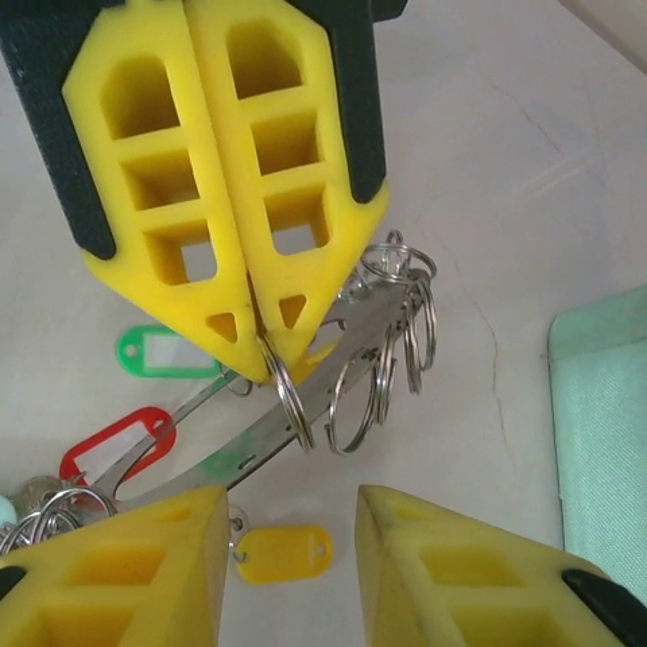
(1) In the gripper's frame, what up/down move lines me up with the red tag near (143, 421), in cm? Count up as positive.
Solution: -6.2
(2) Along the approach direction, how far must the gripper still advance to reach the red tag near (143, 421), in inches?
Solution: 4.3
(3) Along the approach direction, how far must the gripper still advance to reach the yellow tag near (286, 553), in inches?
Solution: 3.6
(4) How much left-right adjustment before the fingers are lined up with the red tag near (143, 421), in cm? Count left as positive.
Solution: 6.1
